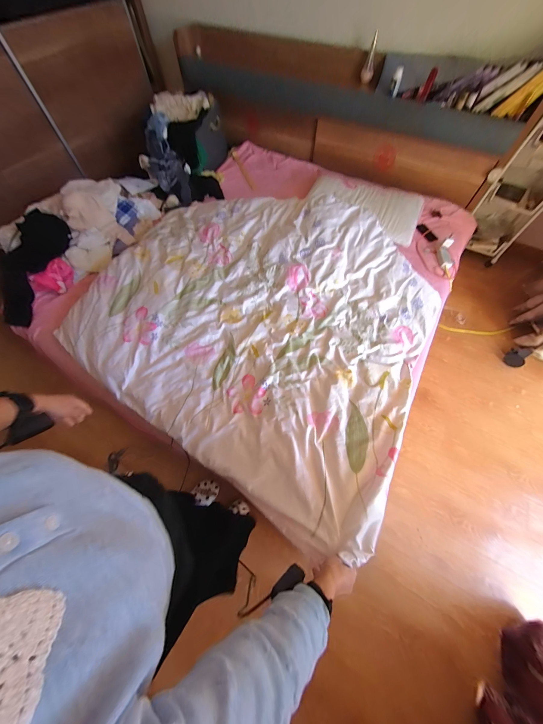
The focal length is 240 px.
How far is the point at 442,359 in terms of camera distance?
5.012ft

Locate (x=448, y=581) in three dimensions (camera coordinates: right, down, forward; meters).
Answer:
(0.759, 0.944, 1.028)

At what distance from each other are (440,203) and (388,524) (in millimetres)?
2024

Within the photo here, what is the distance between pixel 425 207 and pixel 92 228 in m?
2.080

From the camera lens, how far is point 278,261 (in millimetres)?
1227

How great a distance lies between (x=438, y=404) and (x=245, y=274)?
130.2 cm

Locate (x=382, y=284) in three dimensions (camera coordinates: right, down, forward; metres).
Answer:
(0.562, -0.393, 1.208)

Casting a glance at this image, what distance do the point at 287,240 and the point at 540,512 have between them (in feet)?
5.996

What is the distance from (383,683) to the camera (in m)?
0.862

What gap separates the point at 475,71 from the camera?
128.7cm

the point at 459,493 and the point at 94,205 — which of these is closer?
the point at 459,493

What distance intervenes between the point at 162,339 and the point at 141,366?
0.476 feet

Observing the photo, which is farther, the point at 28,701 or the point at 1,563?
the point at 1,563

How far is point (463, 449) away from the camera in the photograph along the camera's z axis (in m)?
1.261

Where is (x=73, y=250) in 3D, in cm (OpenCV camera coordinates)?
(-109.3, -61.7, 132.3)

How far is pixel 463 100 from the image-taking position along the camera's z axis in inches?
53.47

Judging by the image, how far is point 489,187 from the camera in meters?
1.559

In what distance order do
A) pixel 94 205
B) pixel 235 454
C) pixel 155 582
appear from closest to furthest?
pixel 155 582 → pixel 235 454 → pixel 94 205

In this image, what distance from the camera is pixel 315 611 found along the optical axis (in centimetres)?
37.1

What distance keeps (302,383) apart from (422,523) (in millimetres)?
919

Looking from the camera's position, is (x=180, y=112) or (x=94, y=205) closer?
(x=94, y=205)

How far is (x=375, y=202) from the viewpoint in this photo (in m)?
1.543

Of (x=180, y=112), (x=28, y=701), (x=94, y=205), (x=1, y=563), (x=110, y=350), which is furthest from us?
(x=180, y=112)
